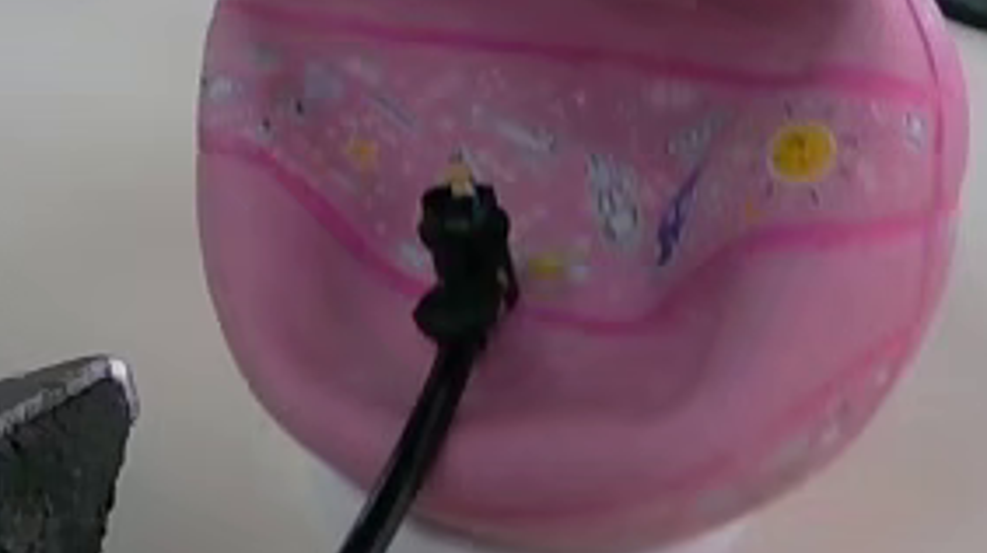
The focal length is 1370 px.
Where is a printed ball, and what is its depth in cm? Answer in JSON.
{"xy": [617, 8], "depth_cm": 29.6}
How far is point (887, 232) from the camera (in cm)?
24.5
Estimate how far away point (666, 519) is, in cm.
25.8
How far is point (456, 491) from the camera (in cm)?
26.7
